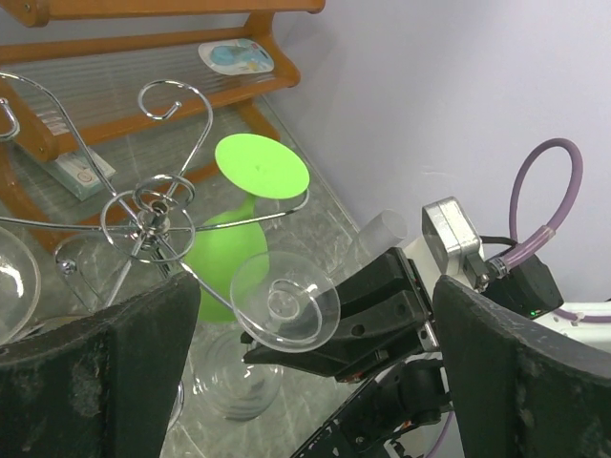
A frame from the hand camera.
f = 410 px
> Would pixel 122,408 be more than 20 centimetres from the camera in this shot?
Nope
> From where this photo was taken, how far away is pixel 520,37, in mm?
Somewhere near 660 millimetres.
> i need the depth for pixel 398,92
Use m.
Depth: 0.820 metres.
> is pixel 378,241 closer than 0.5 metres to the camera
Nope
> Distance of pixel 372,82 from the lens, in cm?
It's roughly 85.1 centimetres from the lens.
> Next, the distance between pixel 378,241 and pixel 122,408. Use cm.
55.6 centimetres
